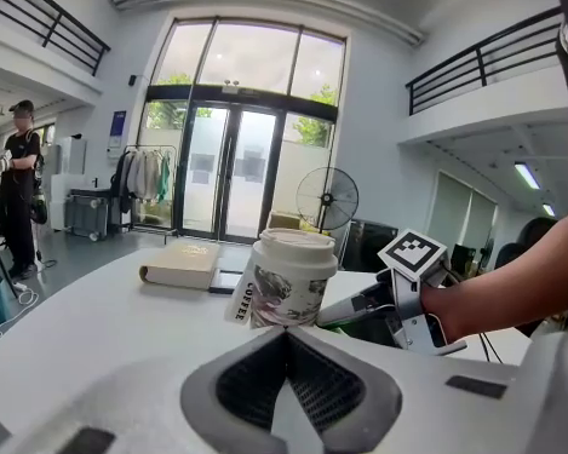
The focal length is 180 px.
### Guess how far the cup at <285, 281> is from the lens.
0.15 meters

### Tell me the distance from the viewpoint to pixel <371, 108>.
2.76 meters

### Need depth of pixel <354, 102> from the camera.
2.72 meters

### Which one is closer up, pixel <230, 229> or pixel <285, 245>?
Pixel <285, 245>

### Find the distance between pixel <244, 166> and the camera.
3.03 meters

